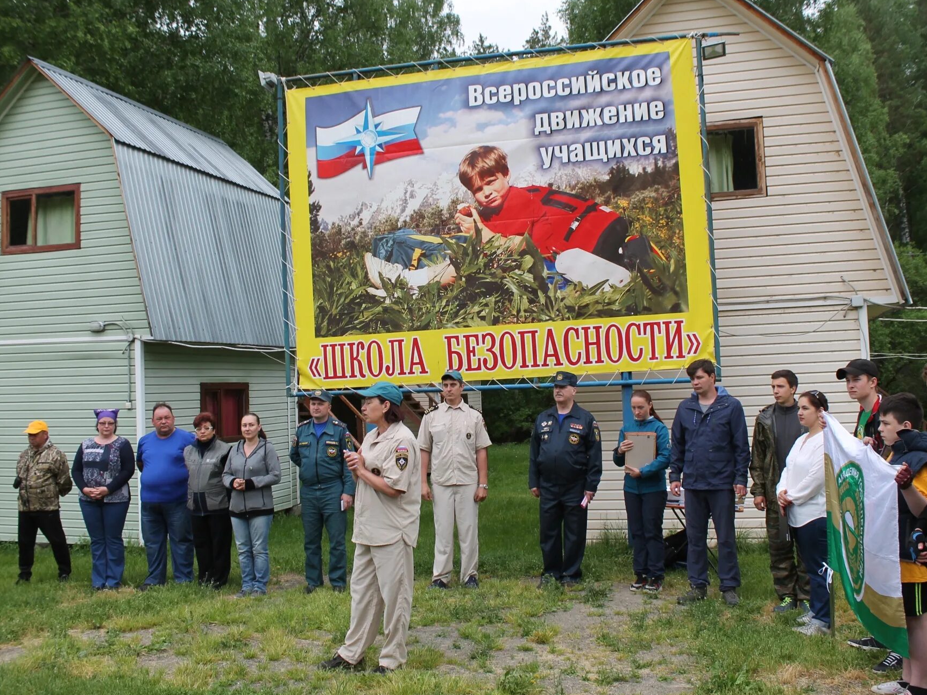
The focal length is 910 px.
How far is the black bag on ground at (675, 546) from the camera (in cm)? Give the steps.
Opposite edges: (681, 529), (681, 568)
True size ≈ 41.0 cm
Size in pixels = 568 - 529 = 39 px
Distance from the camera = focal length · true size / size in pixels = 910 · 41.0 / 39 = 956.7 cm
